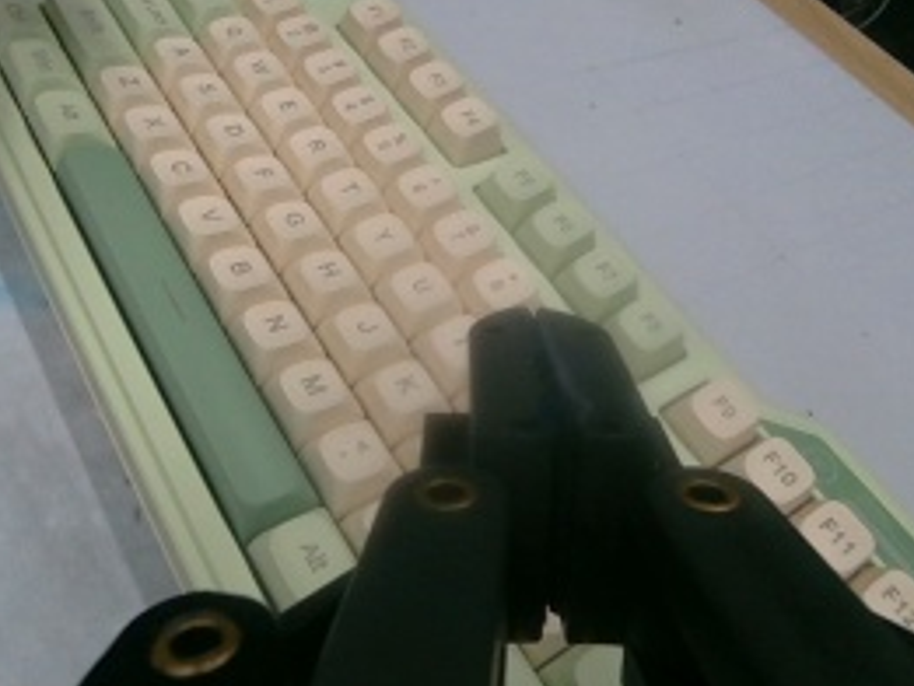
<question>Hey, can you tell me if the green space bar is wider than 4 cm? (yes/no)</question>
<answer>no</answer>
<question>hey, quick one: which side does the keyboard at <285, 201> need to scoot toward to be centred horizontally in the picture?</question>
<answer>right</answer>
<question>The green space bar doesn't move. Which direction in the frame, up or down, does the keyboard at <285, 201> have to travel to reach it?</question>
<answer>down</answer>
